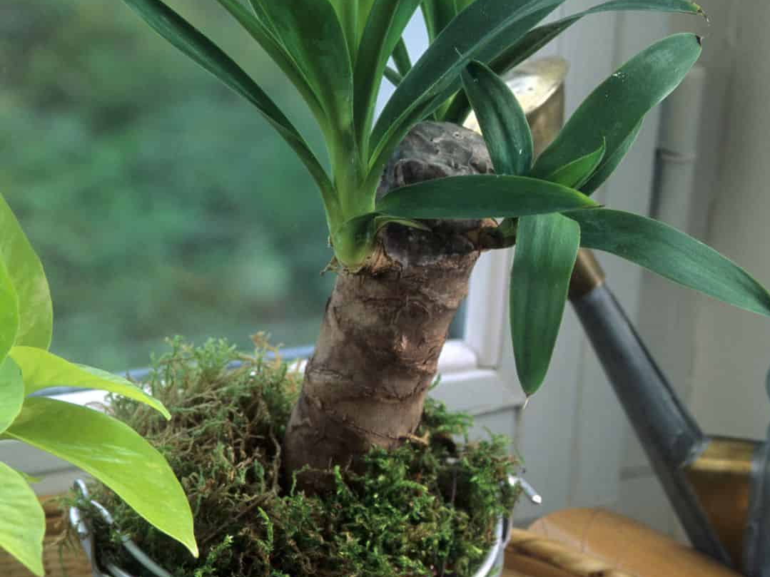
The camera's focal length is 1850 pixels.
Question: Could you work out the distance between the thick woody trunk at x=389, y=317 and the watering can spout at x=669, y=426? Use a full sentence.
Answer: Measured point to point, the thick woody trunk at x=389, y=317 and the watering can spout at x=669, y=426 are 287 millimeters apart.

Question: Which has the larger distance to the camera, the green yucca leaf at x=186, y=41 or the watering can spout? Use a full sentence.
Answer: Given the green yucca leaf at x=186, y=41 and the watering can spout, the farther one from the lens is the watering can spout.

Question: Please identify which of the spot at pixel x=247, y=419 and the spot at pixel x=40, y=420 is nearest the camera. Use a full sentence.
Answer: From the camera's viewpoint, the closer of the spot at pixel x=247, y=419 and the spot at pixel x=40, y=420 is the spot at pixel x=40, y=420.

